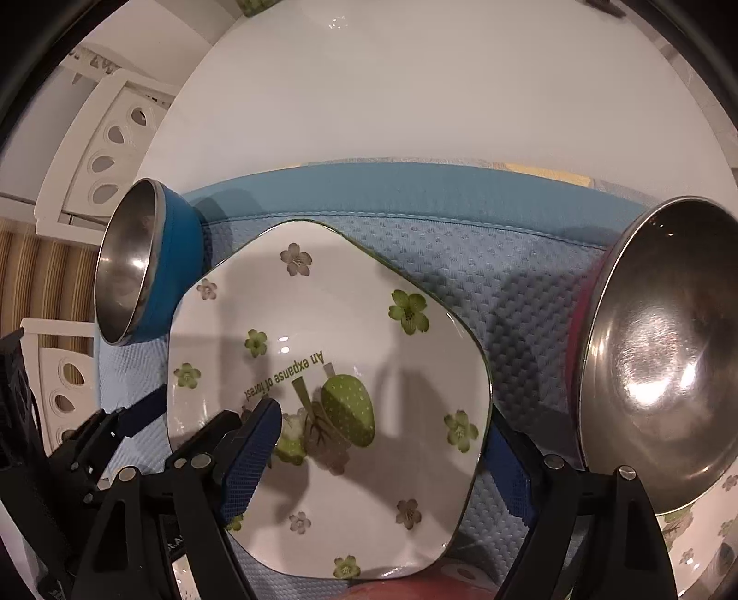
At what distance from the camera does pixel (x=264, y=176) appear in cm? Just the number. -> 13.4
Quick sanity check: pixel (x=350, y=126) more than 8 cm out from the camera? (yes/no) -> yes
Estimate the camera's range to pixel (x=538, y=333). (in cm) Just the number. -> 9.9
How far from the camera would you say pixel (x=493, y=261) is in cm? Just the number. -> 10.6
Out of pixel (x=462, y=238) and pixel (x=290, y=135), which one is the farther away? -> pixel (x=290, y=135)
